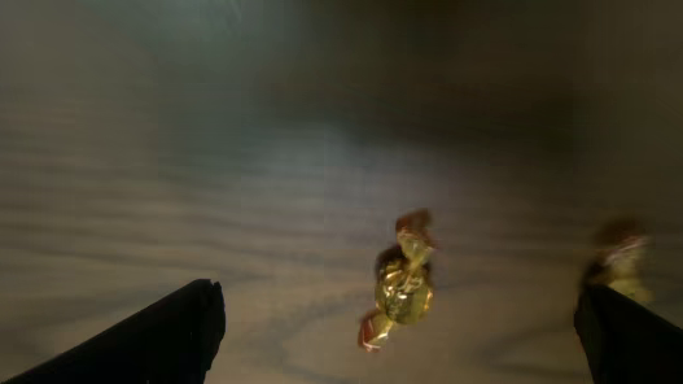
How far are the gripper fingertips from the gold candy at x=402, y=267 (centimeters)? No need to be exact. Write numbers in words.
Answer: six centimetres
